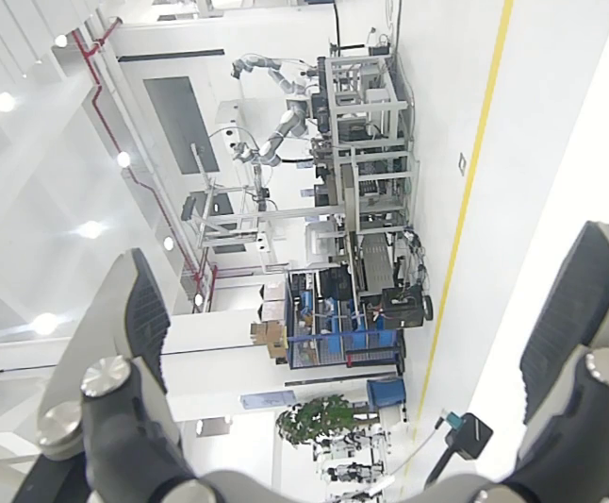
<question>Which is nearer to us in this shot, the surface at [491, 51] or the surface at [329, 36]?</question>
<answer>It looks like the surface at [491, 51] is nearer.</answer>
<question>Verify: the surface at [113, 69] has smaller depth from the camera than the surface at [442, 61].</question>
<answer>no</answer>
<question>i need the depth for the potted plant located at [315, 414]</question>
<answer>Somewhere near 6.04m.</answer>
